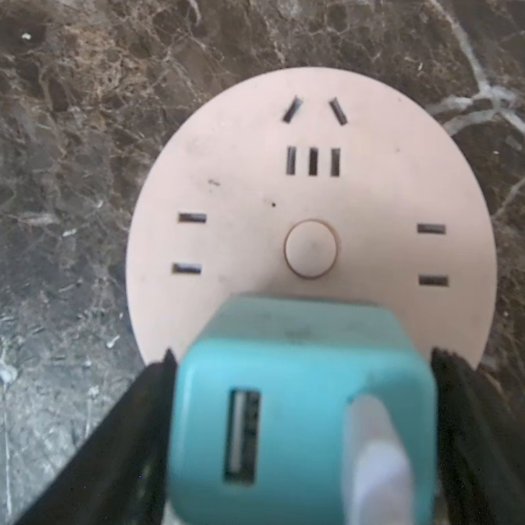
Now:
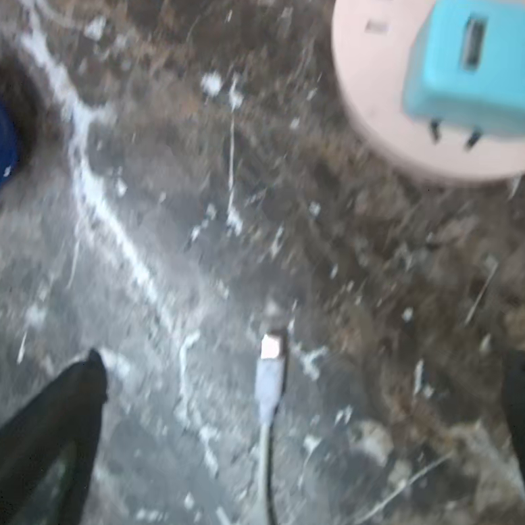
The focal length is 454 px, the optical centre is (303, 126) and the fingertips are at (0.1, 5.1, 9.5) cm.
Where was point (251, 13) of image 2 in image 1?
[22, 241]
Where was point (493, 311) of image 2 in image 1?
out of view
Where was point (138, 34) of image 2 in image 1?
out of view
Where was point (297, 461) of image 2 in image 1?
out of view
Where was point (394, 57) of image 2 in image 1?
[211, 309]
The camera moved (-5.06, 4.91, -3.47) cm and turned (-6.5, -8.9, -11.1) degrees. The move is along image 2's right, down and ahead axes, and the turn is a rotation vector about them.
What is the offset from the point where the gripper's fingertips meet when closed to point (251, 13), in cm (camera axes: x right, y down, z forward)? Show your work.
In image 1: (22, 241)
Lens distortion: small
Without the rotation = (22, 241) rotated by (6.5, 8.9, 11.1) degrees = (104, 137)
Shift in x = 104 - 251 = -147 px
Pixels from centre = 104 - 303 = -199 px
Depth = (focal length · move right - pixels from centre · move ahead) / shift = (454 · (-5.06) - (-199) · (-3.47)) / (-147) = (-2297.24 - 690.53) / (-147) = -2987.77 / (-147) = 20.3 cm
Right of the camera ≈ -2.3 cm
Down from the camera ≈ -4.7 cm
From the fingertips = (right, down, depth) - fingertips = (-2.3, -4.7, 20.3) - (0.1, 5.1, 9.5) = (-2.4, -9.8, 10.8) cm
Would closing now pinch that exact spot? no
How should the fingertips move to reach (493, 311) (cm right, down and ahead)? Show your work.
In image 1: out of view, so can't triangulate
Depth by eye ≈ 17.1 cm
Right of the camera ≈ 7.1 cm
Down from the camera ≈ 6.5 cm
From the fingertips = (right, down, depth) - fingertips = (7.1, 6.5, 17.1) - (0.1, 5.1, 9.5) = (7.0, 1.4, 7.6) cm
Would closing now pinch that exact spot? no
